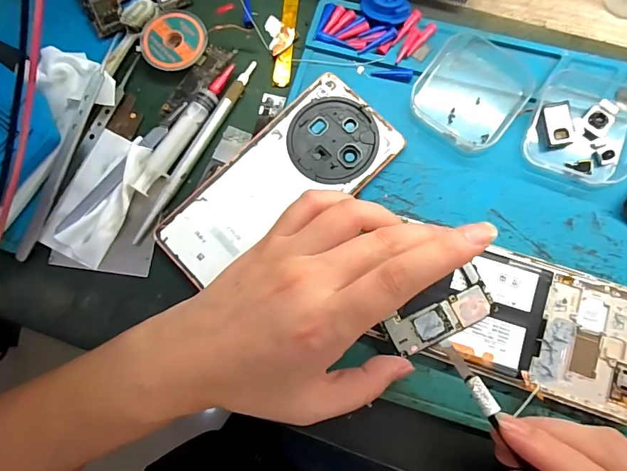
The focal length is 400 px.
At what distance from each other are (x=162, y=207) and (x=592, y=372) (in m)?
0.277

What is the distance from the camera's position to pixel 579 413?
0.729 ft

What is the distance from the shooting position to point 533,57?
26.3cm

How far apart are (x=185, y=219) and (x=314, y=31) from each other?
156 millimetres

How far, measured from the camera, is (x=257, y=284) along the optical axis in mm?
198

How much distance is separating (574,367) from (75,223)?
0.316 meters

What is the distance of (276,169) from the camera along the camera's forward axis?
0.258 metres

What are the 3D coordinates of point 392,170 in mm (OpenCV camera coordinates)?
(51, -42, 257)

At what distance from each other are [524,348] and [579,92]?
0.165 m

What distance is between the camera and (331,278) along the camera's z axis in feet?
0.618

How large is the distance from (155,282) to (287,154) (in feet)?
0.389

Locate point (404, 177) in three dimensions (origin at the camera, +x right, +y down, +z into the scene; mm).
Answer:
(59, -37, 256)

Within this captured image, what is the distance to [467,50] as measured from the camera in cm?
26.5

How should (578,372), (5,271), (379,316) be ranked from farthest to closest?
(5,271), (578,372), (379,316)

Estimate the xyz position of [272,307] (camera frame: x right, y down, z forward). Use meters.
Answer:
(-0.019, 0.034, 0.189)

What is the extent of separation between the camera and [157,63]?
0.882 feet

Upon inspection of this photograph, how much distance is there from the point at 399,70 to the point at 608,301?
192 millimetres

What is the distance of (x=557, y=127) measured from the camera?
245mm

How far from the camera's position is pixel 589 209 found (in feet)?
0.801

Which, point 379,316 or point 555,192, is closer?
point 379,316

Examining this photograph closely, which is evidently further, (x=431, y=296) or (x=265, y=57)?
(x=265, y=57)

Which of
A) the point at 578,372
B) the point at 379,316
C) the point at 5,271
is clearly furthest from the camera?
the point at 5,271

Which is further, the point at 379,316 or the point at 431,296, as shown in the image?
the point at 431,296
